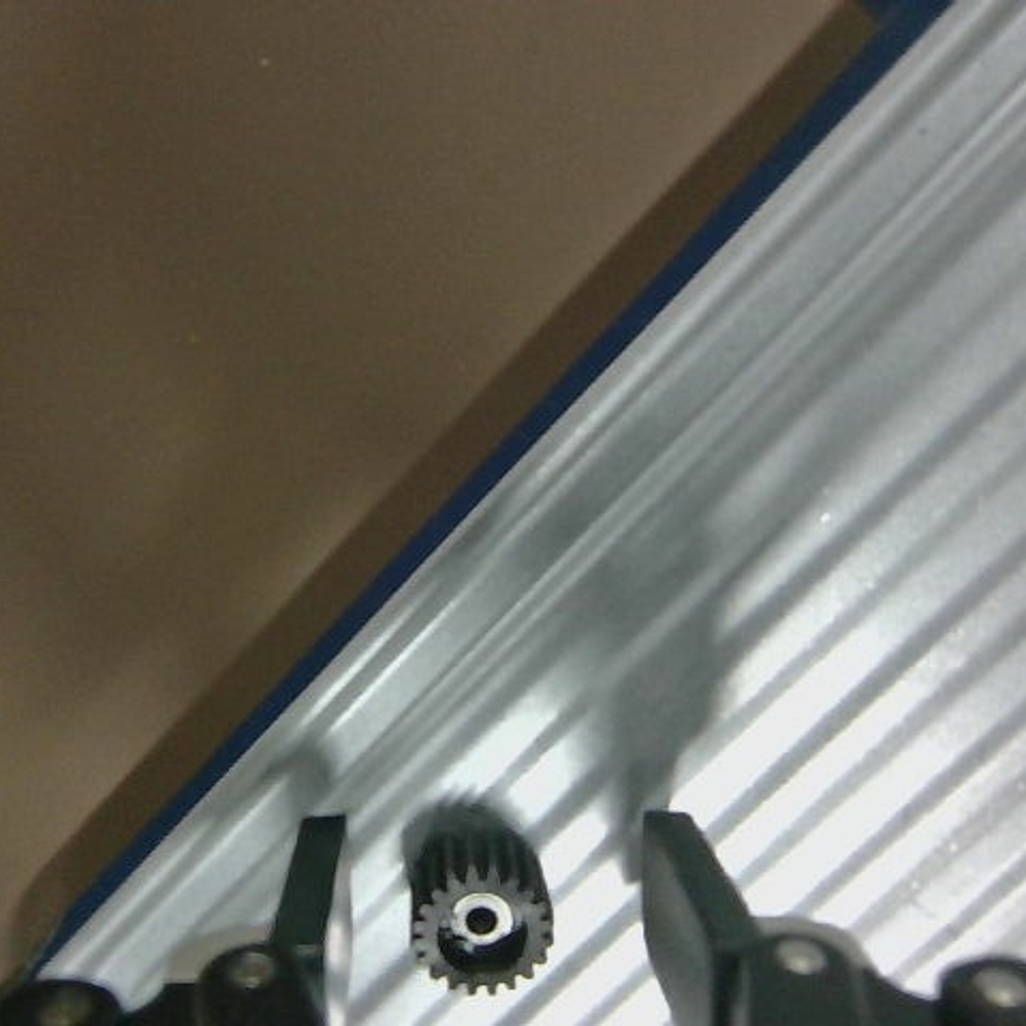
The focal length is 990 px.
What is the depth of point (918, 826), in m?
0.155
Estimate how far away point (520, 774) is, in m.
0.155
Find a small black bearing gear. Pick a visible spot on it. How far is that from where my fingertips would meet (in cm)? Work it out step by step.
Where the fingertips would meet: pixel (494, 871), depth ≈ 16.0 cm
Small black bearing gear: pixel (482, 903), depth ≈ 15.0 cm
Ahead = object depth - fingertip depth = 15.0 - 16.0 = -1.0 cm
Right of the fingertips ≈ -0.3 cm
Down from the fingertips ≈ 0.1 cm
Distance = √(ahead² + right² + down²) = √((-1.0)² + (-0.3)² + 0.1²) = 1.0 cm
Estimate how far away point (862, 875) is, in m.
0.157
